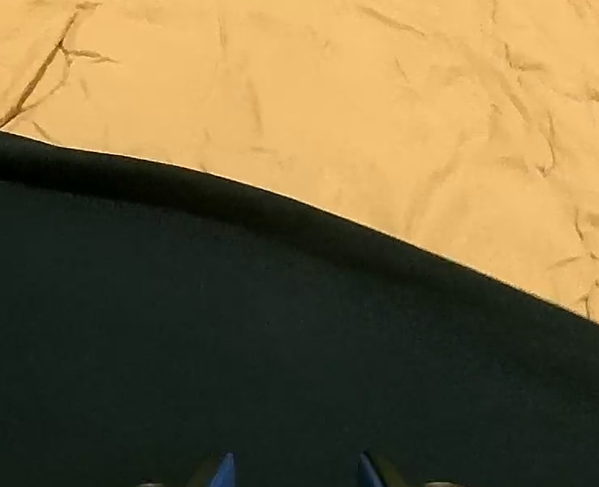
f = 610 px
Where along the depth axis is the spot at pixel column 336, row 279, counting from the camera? The depth is 25.9 cm.
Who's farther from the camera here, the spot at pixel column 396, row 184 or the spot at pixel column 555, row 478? The spot at pixel column 396, row 184 is more distant.
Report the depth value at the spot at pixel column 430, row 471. 20.5 cm, roughly.
